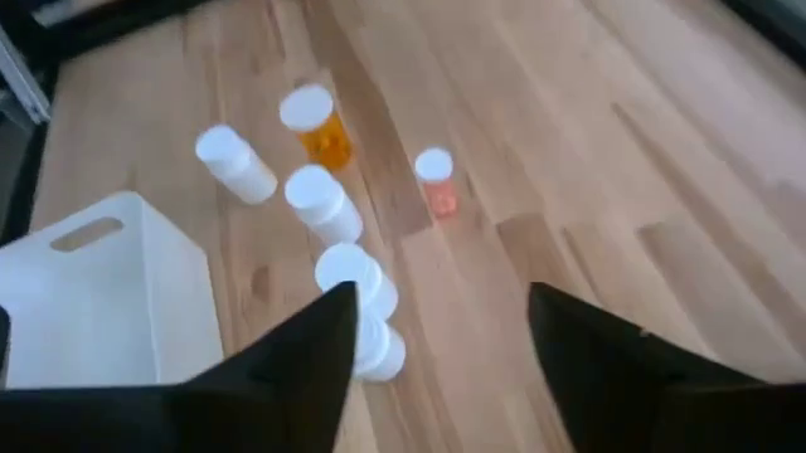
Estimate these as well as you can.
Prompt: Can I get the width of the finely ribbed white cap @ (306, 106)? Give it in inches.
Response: 1.8 in

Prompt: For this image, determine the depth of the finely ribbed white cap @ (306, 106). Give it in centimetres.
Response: 33.3 cm

